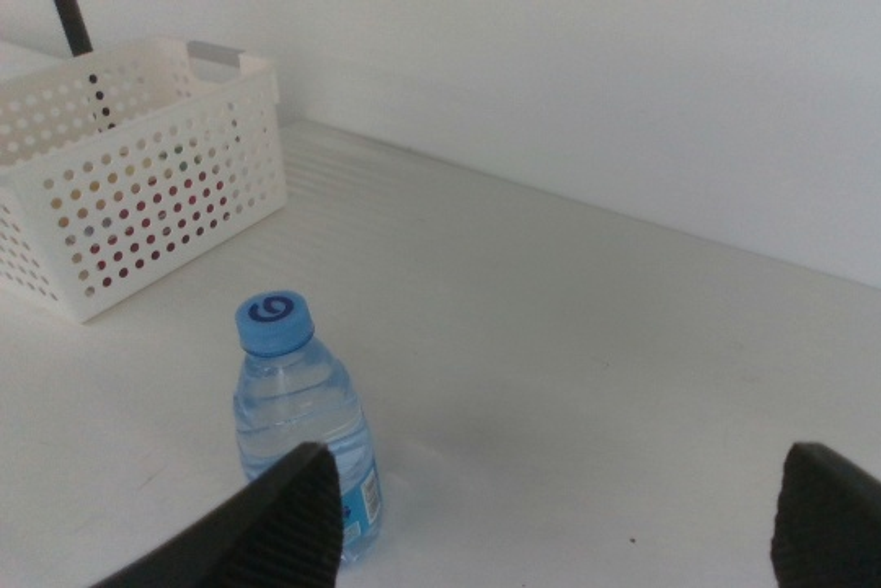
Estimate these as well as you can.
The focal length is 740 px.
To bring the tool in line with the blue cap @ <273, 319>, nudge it left.
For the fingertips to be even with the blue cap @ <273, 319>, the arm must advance 196 mm.
